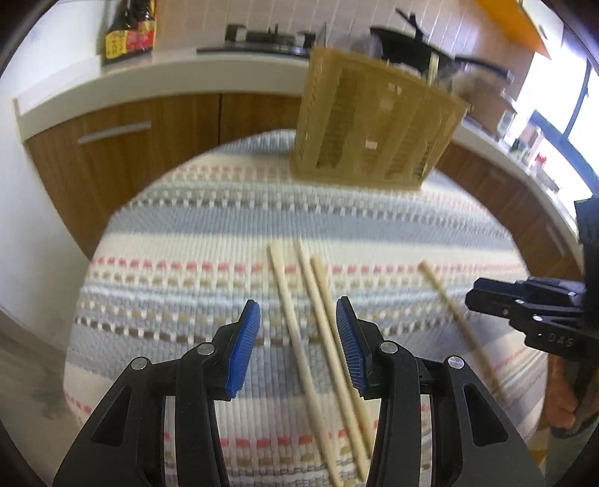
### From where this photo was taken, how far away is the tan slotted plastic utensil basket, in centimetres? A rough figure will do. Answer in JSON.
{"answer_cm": 19}

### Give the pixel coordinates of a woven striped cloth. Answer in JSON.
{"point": [224, 224]}

